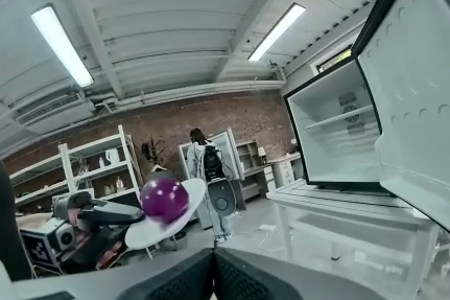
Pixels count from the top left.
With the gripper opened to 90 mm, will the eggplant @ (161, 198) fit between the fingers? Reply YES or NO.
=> YES
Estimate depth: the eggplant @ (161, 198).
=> The eggplant @ (161, 198) sits about 5.3 in away.
